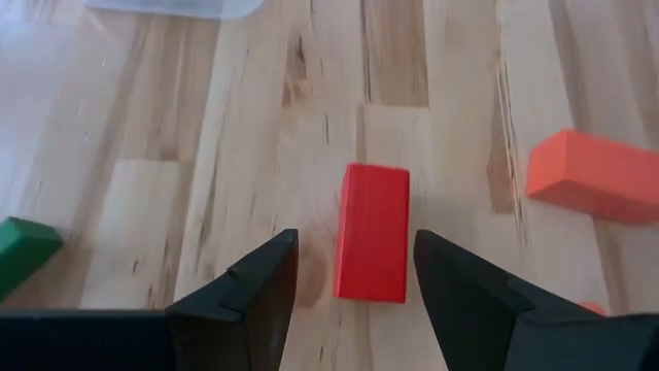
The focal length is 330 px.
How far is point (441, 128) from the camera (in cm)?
19.1
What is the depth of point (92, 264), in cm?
16.1
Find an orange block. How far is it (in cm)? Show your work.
Location: (597, 191)
Endpoints: (587, 214), (607, 139)
Span in pixels = sqrt((607 - 587)**2 + (214 - 139)**2) = 78 px
Real span ~ 4.0 cm
Depth = focal length * real span / span in pixels = 330 * 4.0 / 78 = 16.9 cm
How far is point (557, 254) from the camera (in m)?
0.171
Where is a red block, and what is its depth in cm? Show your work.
Location: (372, 245)
Endpoints: (369, 301), (377, 164)
Span in pixels = sqrt((377 - 369)**2 + (301 - 164)**2) = 137 px
Real span ~ 5.9 cm
Depth = focal length * real span / span in pixels = 330 * 5.9 / 137 = 14.2 cm
